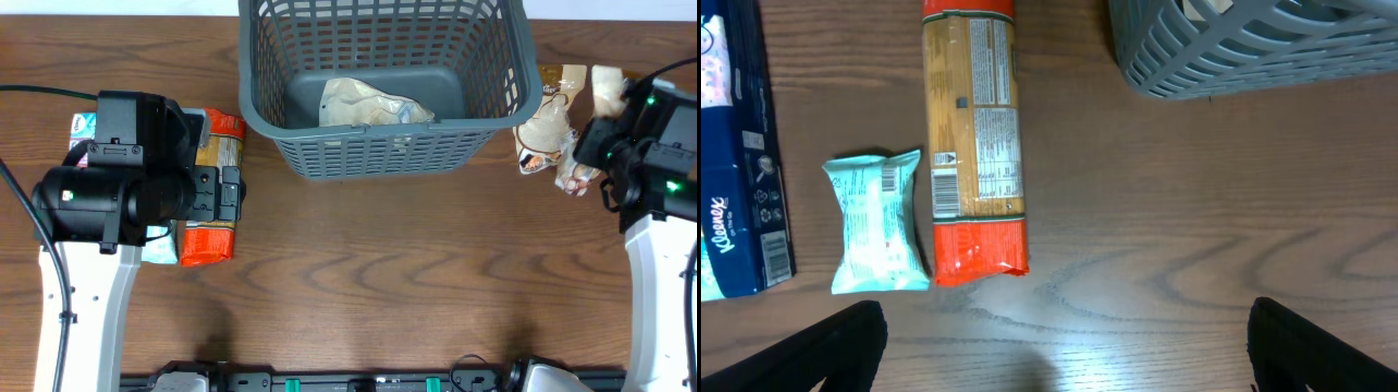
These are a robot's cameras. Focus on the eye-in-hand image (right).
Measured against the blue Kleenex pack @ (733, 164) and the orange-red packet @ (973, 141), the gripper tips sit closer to the orange-red packet.
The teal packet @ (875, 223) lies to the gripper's left.
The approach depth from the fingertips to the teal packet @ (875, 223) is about 194 millimeters.
